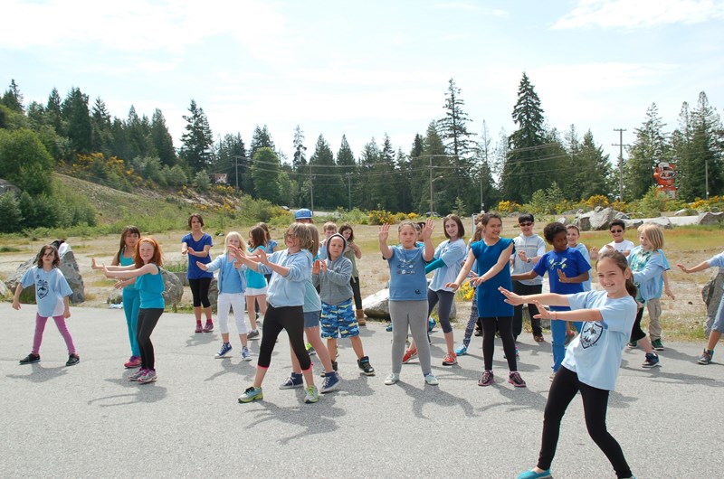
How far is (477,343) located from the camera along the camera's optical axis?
7.91 meters

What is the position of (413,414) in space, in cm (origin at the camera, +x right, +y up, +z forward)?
(46, -157, 489)

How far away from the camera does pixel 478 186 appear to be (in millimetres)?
78875

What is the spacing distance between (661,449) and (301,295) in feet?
10.7

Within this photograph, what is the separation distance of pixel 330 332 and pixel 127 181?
81501 millimetres

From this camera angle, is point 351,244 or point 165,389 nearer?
point 165,389

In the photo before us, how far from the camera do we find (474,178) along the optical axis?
79375 millimetres

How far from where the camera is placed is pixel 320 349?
5.71m

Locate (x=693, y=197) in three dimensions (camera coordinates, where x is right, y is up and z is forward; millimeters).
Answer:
(38735, 4915, 63719)

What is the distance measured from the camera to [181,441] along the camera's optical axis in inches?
172

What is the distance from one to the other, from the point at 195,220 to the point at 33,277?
249 cm

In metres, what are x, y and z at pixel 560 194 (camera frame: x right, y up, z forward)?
(20.95, 4.72, 57.53)

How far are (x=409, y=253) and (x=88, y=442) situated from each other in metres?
3.44

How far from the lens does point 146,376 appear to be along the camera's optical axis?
6109mm

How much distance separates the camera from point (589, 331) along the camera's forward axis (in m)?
3.56

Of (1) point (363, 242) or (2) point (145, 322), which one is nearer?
(2) point (145, 322)

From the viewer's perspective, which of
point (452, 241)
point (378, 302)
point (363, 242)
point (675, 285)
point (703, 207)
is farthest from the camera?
point (703, 207)

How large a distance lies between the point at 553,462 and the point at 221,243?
32869 mm

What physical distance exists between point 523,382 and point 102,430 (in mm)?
4001

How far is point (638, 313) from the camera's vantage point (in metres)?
7.03

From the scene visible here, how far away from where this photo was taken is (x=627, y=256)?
730 cm

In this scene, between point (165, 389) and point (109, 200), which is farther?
point (109, 200)

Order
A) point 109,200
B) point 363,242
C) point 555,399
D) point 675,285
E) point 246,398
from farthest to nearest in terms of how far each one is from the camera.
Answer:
point 109,200 → point 363,242 → point 675,285 → point 246,398 → point 555,399
